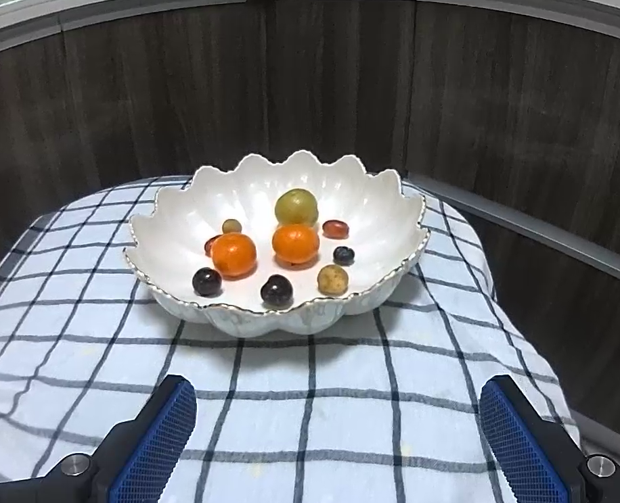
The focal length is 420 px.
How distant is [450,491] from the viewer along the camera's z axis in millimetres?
213

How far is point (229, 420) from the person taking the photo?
273 millimetres

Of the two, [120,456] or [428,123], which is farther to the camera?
[428,123]

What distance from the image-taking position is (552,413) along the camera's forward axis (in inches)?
9.56

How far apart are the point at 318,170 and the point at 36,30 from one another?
53.6cm

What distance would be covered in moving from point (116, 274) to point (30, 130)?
0.38 meters

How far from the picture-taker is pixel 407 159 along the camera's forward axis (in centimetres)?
72.1

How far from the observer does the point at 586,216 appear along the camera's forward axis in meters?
0.52

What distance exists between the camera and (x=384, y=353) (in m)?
0.32

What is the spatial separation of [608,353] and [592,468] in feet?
2.22

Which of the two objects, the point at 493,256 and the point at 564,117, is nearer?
the point at 564,117

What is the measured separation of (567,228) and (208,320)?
1.756 ft

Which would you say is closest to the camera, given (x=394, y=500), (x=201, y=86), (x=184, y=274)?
(x=394, y=500)

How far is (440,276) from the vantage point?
39.4cm

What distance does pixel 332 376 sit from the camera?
30.4cm

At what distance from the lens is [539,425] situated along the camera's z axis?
0.08m

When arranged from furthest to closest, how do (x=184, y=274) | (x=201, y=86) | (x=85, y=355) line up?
(x=201, y=86)
(x=184, y=274)
(x=85, y=355)

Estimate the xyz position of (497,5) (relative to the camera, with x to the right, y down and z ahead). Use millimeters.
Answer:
(261, -356, 477)

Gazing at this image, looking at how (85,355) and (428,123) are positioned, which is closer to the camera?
(85,355)

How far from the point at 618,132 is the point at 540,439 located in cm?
54.7

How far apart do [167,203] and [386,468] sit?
343 millimetres

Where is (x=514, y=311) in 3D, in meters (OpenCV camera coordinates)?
(0.365, 0.107, 0.676)

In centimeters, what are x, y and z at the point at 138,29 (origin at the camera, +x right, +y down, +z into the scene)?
(-32.0, -40.5, 63.9)
